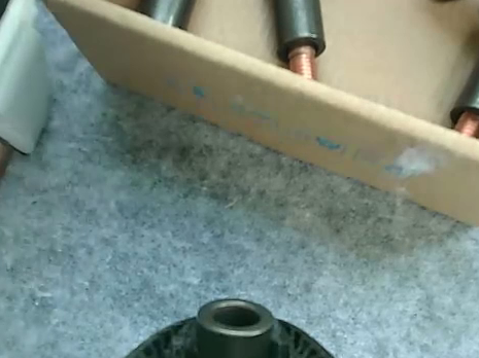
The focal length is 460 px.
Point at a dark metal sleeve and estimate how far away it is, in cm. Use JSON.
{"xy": [299, 19], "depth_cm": 15.9}
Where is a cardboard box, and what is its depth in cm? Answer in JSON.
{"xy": [397, 62], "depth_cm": 17.1}
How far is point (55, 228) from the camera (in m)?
0.168
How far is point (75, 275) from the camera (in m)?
0.165
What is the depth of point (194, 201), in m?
0.168
